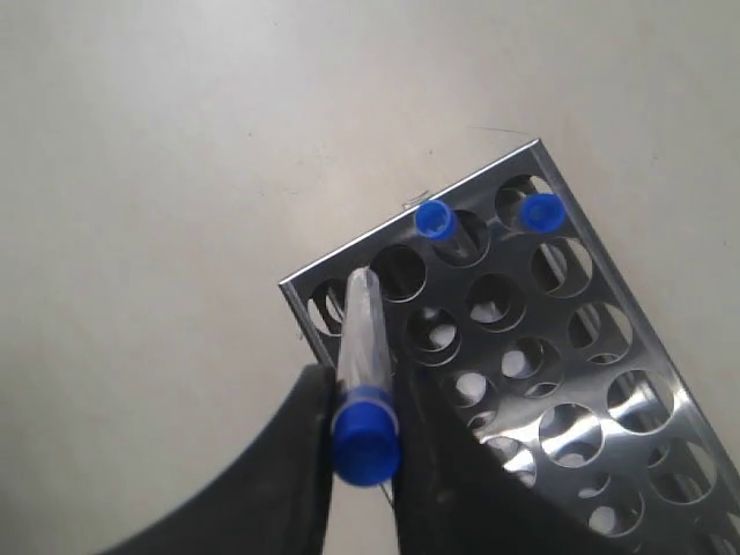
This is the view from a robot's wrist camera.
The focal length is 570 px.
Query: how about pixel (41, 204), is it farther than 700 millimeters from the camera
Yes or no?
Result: no
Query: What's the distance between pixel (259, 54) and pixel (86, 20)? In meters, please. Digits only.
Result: 0.103
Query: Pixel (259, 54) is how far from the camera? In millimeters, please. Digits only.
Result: 308
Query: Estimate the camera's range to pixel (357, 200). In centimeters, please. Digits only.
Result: 29.7
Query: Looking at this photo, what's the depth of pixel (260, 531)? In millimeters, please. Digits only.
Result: 62
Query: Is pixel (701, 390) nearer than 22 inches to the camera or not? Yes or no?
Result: yes
